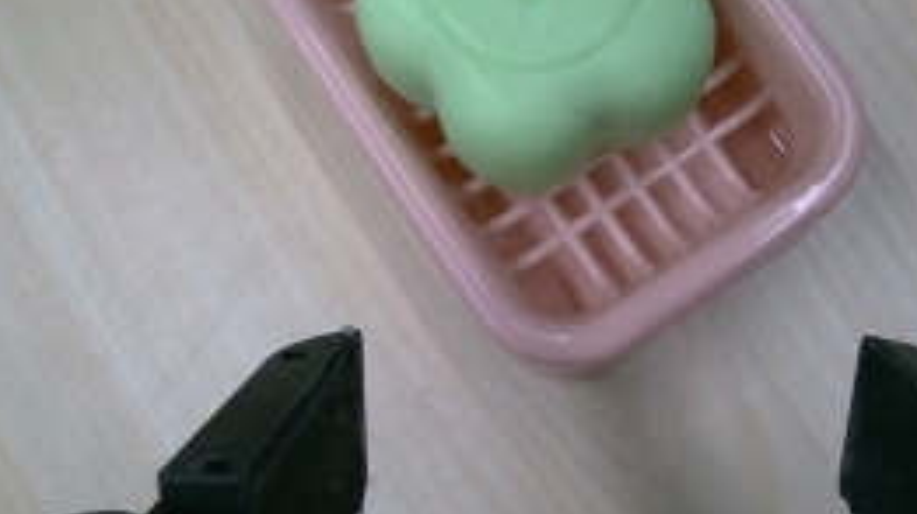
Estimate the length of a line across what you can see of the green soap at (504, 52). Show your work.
Real size ≈ 6.0 cm
Opposite edges: (369, 52), (712, 52)
Apparent size = 712 − 369 = 343 px
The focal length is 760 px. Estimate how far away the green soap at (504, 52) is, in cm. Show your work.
Depth = focal length × real size / apparent size = 760 × 6.0 / 343 = 13.3 cm
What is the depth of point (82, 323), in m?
0.182
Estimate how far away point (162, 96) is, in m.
0.186
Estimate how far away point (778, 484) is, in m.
0.169
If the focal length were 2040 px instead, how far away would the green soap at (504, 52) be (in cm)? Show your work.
Depth = focal length × real size / apparent size = 2040 × 6.0 / 343 = 35.7 cm
